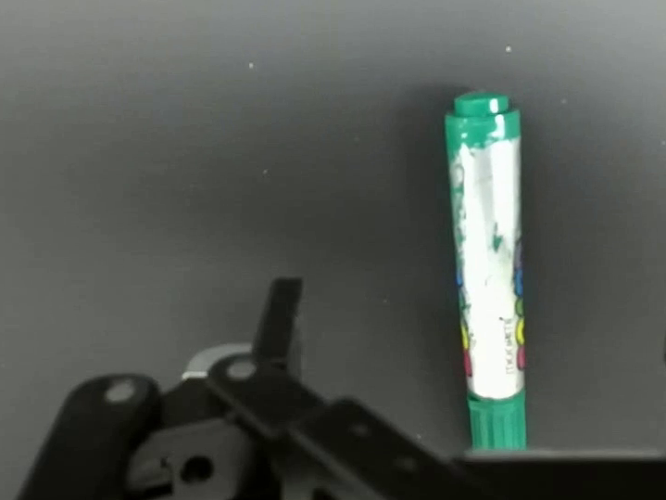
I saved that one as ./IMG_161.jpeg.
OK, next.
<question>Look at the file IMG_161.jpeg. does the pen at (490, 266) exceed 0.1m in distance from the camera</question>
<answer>yes</answer>
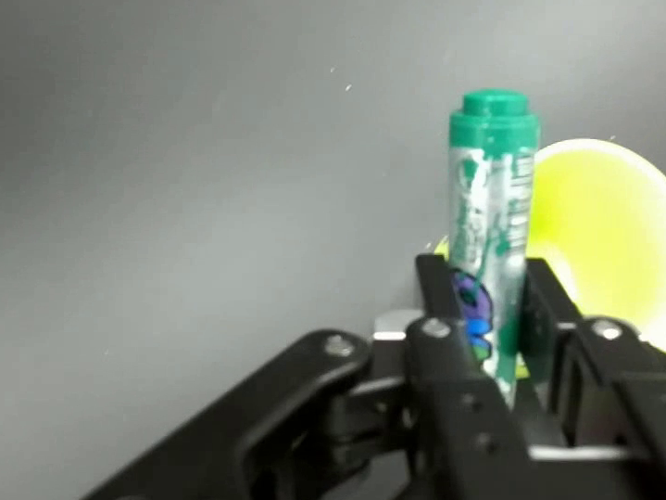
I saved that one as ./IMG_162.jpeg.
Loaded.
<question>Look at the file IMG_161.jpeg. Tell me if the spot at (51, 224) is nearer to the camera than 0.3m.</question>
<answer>yes</answer>
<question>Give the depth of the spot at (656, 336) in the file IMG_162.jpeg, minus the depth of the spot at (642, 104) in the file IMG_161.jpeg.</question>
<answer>0.071m</answer>
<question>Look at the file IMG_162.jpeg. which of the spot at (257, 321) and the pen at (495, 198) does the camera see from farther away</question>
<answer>the spot at (257, 321)</answer>
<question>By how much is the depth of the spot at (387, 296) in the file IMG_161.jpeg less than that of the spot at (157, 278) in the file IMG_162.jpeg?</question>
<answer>0.107m</answer>
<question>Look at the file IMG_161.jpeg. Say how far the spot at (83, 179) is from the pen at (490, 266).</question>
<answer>0.120m</answer>
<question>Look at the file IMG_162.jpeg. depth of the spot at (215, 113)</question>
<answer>0.343m</answer>
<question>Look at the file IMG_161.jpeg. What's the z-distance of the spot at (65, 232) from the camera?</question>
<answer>0.207m</answer>
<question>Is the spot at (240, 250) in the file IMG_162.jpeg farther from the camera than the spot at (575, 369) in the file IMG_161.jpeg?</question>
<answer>yes</answer>
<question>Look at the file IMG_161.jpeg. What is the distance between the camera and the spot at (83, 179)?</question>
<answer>0.202m</answer>
